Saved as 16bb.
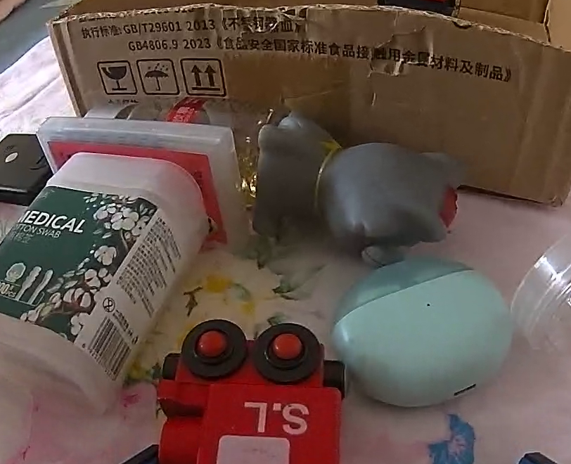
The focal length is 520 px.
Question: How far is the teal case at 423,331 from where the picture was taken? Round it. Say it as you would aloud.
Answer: fifteen centimetres

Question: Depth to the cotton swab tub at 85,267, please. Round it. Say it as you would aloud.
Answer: fifteen centimetres

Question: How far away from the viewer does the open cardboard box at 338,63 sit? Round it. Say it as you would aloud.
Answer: twenty centimetres

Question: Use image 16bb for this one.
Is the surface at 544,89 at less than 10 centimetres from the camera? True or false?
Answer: false

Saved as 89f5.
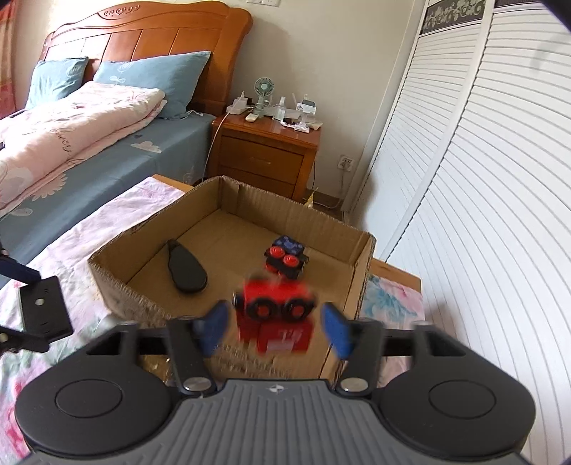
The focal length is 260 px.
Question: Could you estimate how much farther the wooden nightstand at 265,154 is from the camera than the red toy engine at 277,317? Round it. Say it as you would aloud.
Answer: one hundred centimetres

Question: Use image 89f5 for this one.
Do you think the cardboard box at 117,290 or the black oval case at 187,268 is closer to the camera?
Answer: the cardboard box

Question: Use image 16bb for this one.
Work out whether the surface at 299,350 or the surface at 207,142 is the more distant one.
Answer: the surface at 207,142

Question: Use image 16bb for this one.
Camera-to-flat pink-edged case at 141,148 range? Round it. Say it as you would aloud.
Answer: nineteen centimetres

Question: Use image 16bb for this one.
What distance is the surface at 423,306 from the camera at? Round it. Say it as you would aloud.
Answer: sixteen centimetres

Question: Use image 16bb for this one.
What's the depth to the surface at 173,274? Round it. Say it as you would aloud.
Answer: eighteen centimetres

